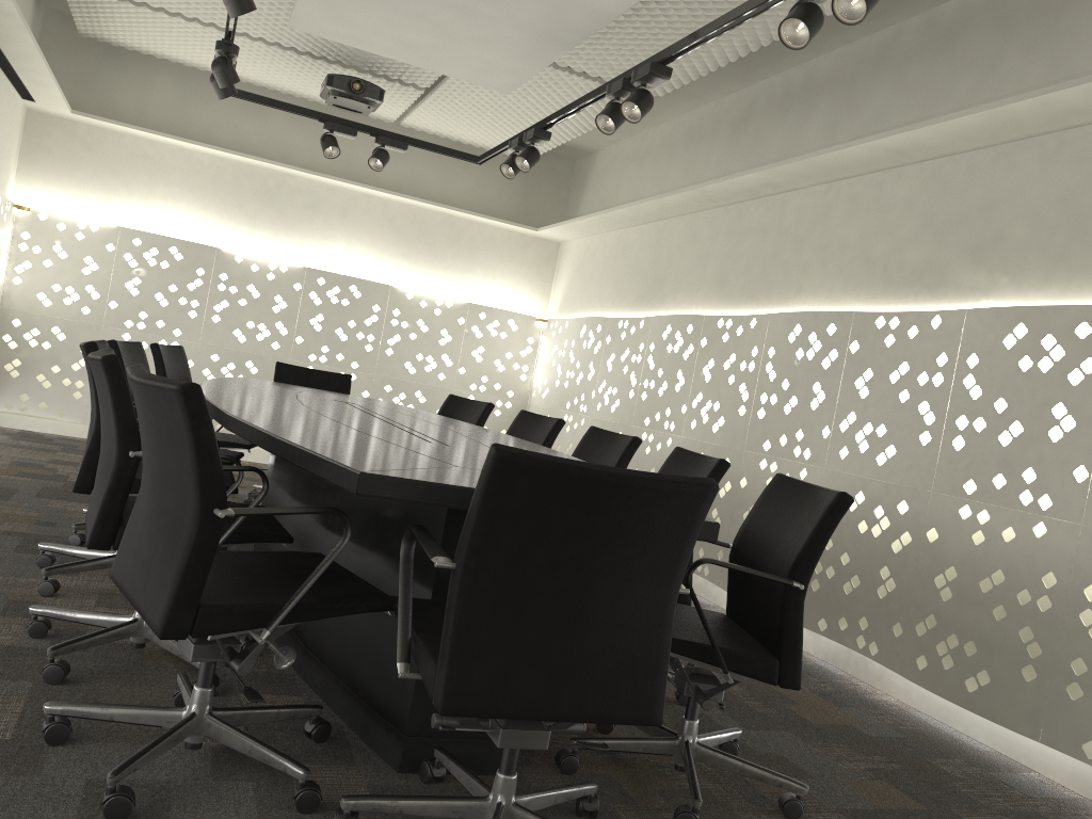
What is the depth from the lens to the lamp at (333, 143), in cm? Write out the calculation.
Edge pixels: (320, 137), (356, 137)
Real size parallel to the image plane ≈ 19.1 cm
Size in pixels = 356 − 320 = 36 px
Focal length ≈ 950 px
Distance from the camera = focal length × real size ÷ size in pixels = 950 × 19.1 ÷ 36 = 504.0 cm
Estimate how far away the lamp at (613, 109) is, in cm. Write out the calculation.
Edge pixels: (624, 76), (604, 134)
Real size parallel to the image plane ≈ 23.4 cm
Size in pixels = √((624 − 604)² + (134 − 76)²) = 61 px
Distance from the camera = focal length × real size ÷ size in pixels = 950 × 23.4 ÷ 61 = 364.4 cm
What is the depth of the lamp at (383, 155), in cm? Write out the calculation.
Edge pixels: (369, 167), (407, 140)
Real size parallel to the image plane ≈ 25.5 cm
Size in pixels = √((407 − 369)² + (167 − 140)²) = 47 px
Distance from the camera = focal length × real size ÷ size in pixels = 950 × 25.5 ÷ 47 = 515.4 cm
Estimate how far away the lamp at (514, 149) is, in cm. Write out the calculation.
Edge pixels: (519, 136), (504, 176)
Real size parallel to the image plane ≈ 21.8 cm
Size in pixels = √((519 − 504)² + (176 − 136)²) = 43 px
Distance from the camera = focal length × real size ÷ size in pixels = 950 × 21.8 ÷ 43 = 481.6 cm
